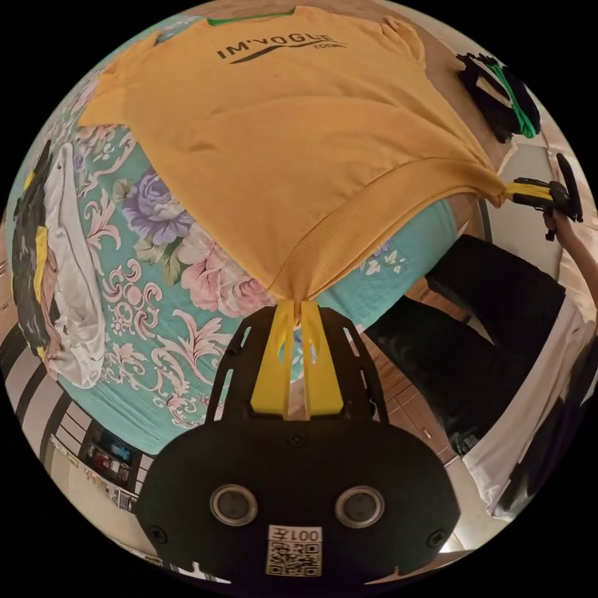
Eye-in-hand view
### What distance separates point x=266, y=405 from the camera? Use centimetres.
6.2 centimetres

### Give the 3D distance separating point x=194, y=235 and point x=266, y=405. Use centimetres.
20.6 centimetres

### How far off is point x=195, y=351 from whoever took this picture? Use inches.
9.3 inches

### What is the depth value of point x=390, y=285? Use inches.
10.3 inches

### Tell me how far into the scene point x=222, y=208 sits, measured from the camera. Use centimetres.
17.1 centimetres

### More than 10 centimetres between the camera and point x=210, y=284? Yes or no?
Yes

